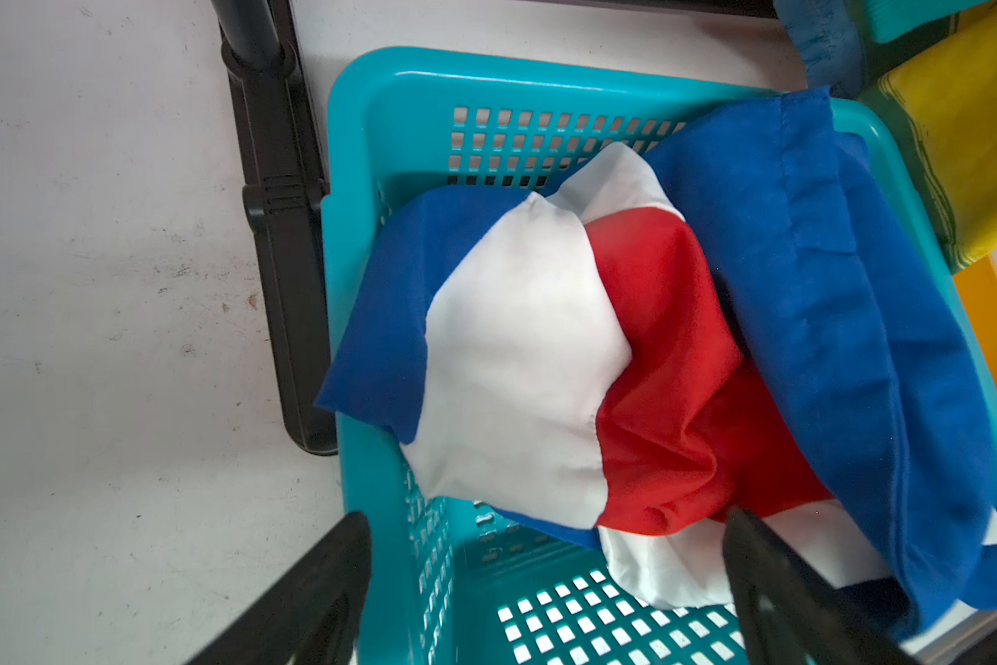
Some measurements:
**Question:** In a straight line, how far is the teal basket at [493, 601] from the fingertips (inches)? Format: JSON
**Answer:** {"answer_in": 6.0}

